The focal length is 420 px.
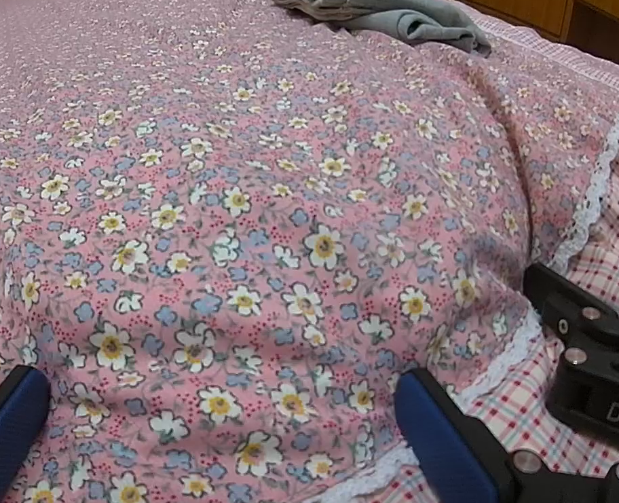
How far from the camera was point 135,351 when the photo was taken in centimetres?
9.8

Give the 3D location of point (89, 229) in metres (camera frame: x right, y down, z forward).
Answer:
(-0.070, -0.007, 0.119)

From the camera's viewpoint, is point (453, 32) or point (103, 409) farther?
point (453, 32)

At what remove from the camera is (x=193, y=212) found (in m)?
0.129

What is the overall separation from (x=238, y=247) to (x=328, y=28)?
27.1 cm

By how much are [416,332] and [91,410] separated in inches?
3.64

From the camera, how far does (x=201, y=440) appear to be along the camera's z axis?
0.088 meters

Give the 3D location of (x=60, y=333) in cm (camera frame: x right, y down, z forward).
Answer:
(-6.6, 2.3, 9.6)

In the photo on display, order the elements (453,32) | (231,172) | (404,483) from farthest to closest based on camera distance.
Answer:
(453,32), (231,172), (404,483)

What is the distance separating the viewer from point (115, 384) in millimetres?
93

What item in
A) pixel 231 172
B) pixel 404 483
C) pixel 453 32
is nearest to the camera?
pixel 404 483

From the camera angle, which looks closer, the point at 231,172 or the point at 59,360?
the point at 59,360

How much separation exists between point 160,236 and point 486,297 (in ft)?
0.348

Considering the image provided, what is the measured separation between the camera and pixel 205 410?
0.091 metres

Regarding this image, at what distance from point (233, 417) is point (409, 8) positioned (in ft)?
1.115

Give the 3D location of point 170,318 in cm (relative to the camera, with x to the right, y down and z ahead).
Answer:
(-3.6, 1.8, 10.3)

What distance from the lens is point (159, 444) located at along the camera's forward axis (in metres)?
0.086

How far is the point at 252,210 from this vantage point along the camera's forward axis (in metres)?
0.132

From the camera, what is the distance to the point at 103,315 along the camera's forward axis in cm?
9.9

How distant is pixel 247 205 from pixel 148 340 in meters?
0.055

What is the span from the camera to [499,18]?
53.74 inches

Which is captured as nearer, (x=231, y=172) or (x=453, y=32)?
(x=231, y=172)
